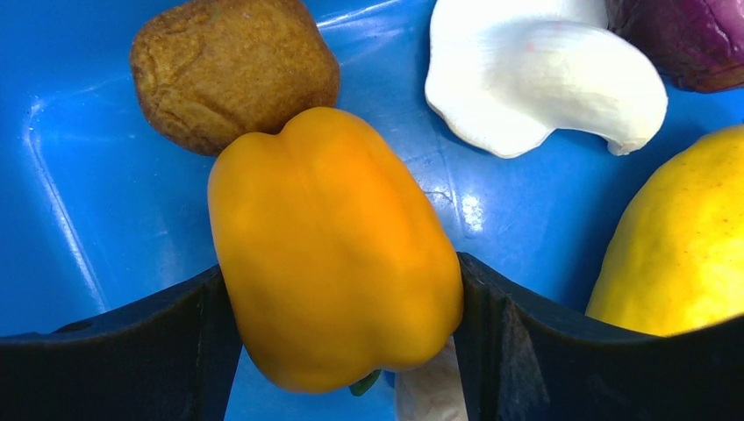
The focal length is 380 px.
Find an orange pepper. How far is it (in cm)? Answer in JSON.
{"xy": [333, 254], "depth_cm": 9.9}
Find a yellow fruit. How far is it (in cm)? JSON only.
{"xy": [676, 246], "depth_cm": 13.5}
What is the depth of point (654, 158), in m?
0.172
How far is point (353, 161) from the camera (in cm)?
10.2
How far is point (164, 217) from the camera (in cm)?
15.6
